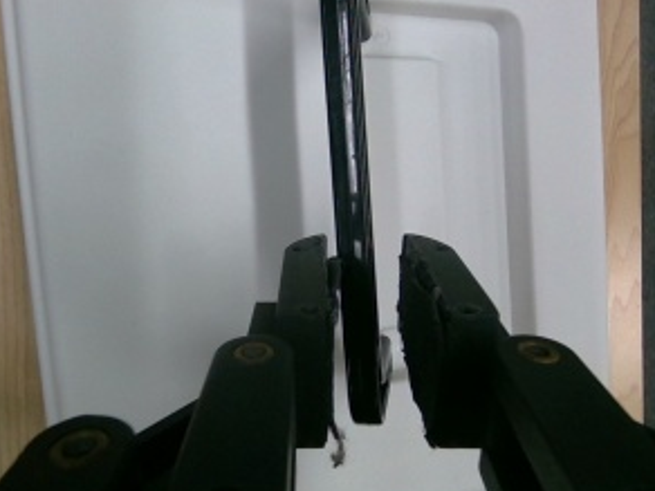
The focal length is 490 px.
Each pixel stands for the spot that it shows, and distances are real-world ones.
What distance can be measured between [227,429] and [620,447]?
4.4 centimetres

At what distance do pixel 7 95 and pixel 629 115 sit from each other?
0.396 metres

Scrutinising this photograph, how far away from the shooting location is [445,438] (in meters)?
0.081

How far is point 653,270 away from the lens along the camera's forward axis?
3.964ft

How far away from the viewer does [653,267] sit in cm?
120.8

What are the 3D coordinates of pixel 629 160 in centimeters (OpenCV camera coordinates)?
(22.2, -6.3, 35.8)

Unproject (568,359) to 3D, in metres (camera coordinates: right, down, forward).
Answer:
(0.035, 0.016, 0.070)

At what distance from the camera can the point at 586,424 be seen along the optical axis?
0.188ft

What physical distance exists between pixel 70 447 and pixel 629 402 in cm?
41.3

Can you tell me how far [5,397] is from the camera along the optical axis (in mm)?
239

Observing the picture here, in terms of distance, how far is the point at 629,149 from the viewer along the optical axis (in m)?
0.357

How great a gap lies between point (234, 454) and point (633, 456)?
4.4 centimetres

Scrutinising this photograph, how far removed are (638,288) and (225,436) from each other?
39.5 centimetres

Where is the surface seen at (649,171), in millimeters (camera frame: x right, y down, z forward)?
(792, -182, 1196)

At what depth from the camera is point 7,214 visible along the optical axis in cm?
23.8

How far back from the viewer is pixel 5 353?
0.239m

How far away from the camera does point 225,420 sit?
58mm
